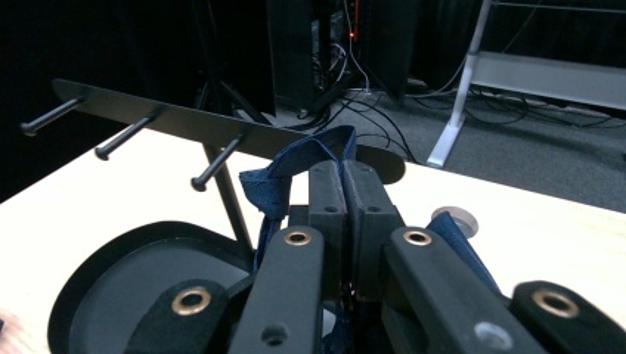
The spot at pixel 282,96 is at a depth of 170.3 centimetres.
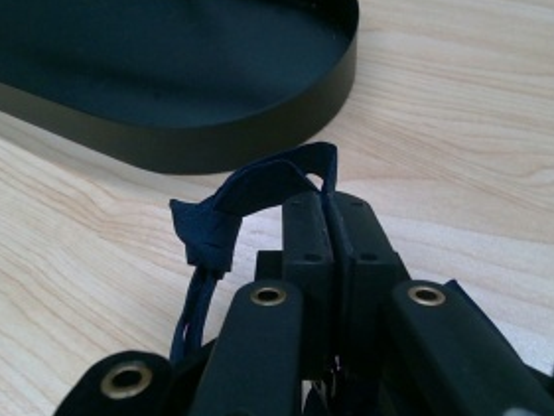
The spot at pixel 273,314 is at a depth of 6.8 centimetres.
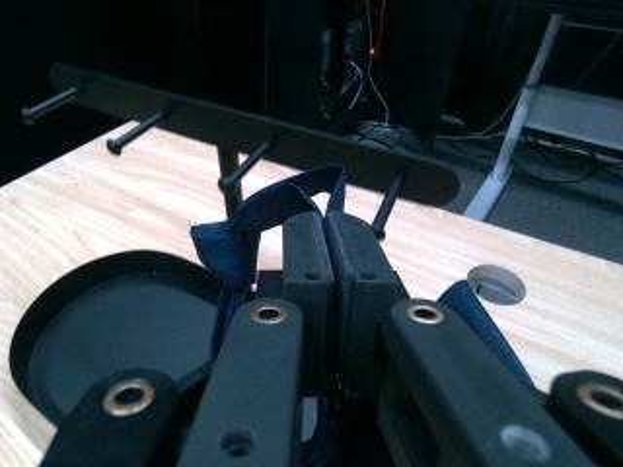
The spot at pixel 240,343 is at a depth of 6.5 centimetres.
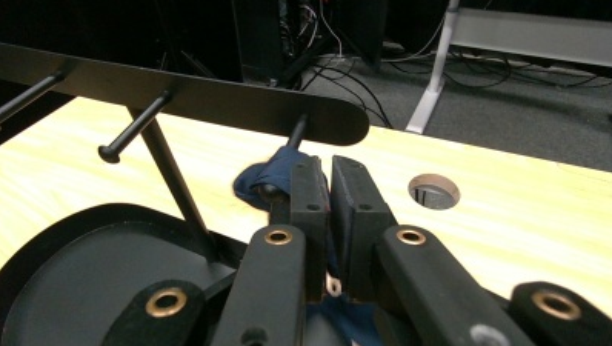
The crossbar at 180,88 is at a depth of 14.4 centimetres.
